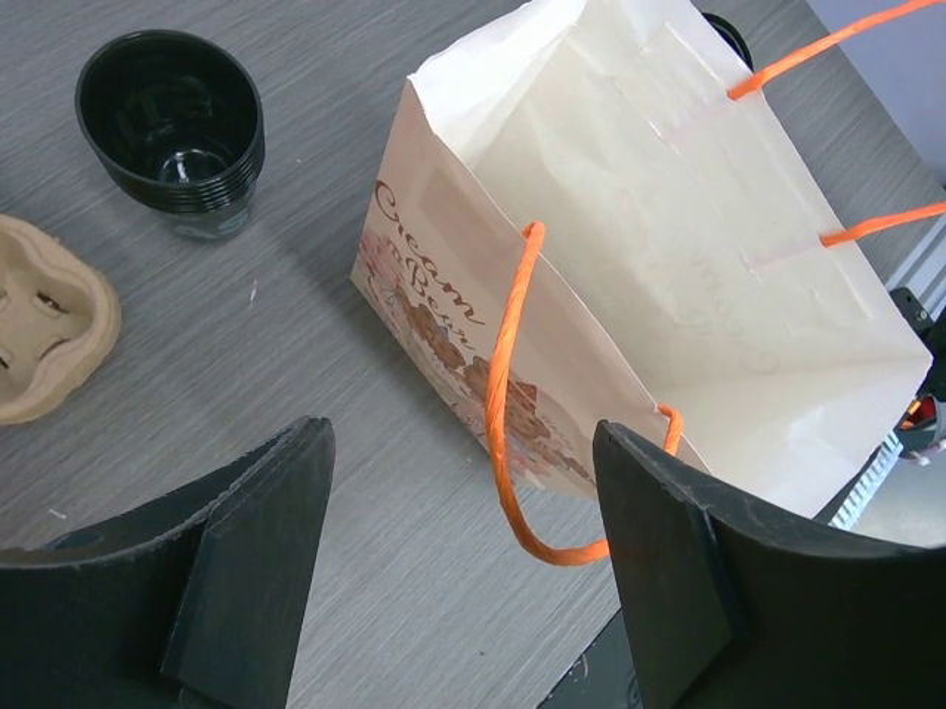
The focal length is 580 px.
Along the line the hand is pointing, how far ahead of the fingertips does the brown cup carrier lie? In millimeters, please.
176mm from the fingertips.
The brown cup carrier right of the gripper?
no
